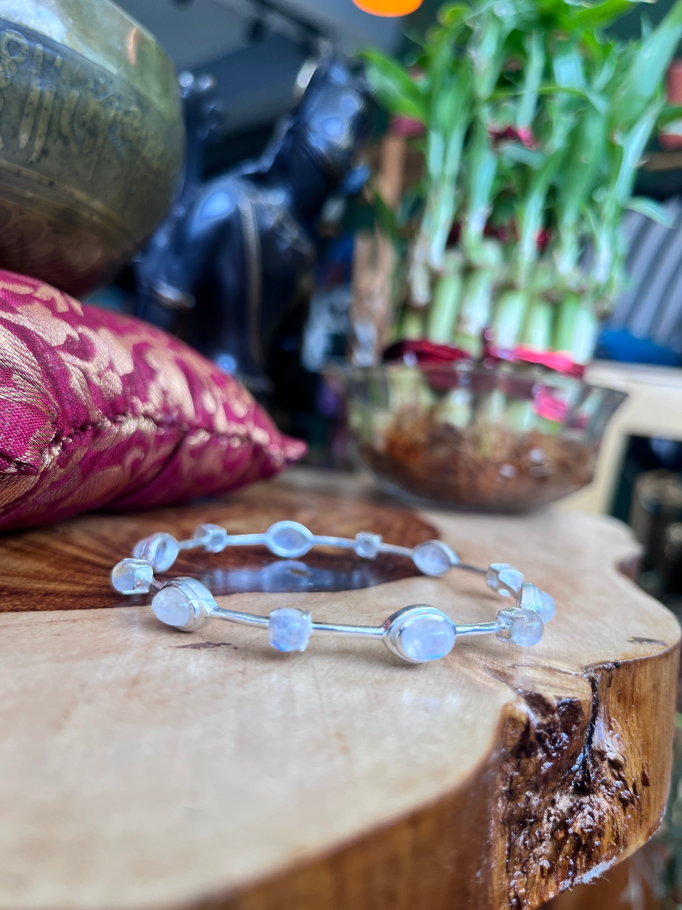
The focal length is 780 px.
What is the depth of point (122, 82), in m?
0.166
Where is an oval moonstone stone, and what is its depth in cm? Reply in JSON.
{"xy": [427, 637], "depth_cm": 11.3}
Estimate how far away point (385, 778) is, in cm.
9.1
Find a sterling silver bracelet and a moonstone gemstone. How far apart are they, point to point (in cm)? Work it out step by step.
Sterling silver bracelet: at (296, 623), depth ≈ 11.3 cm
Moonstone gemstone: at (184, 603), depth ≈ 11.8 cm
Offset across the image ≈ 1.7 cm
Depth offset = 11.8 − 11.3 = 0.5 cm
Distance = √(offset across the image² + depth offset²) = √(1.7² + 0.5²) = 1.8 cm
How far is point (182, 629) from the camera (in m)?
0.121
